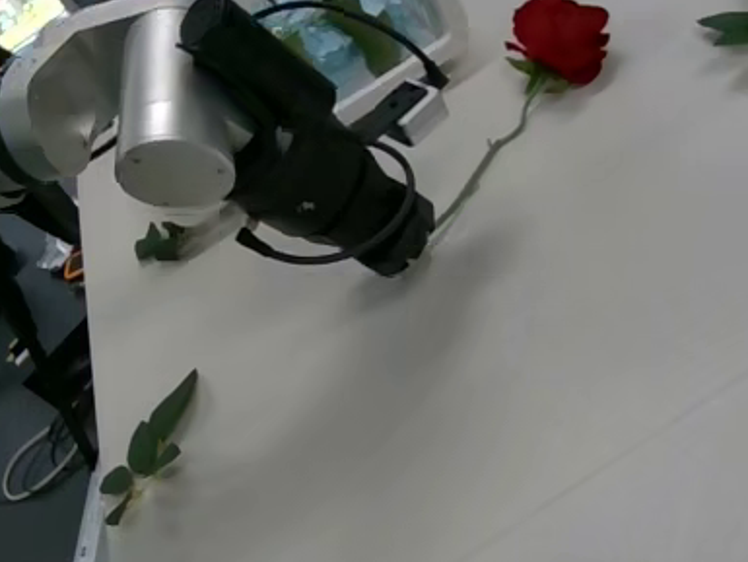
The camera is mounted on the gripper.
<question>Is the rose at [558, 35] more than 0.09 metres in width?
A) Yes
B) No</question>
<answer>B</answer>
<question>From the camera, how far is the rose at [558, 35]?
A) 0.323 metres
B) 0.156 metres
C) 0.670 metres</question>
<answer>C</answer>
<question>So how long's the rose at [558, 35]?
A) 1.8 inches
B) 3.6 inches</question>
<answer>B</answer>
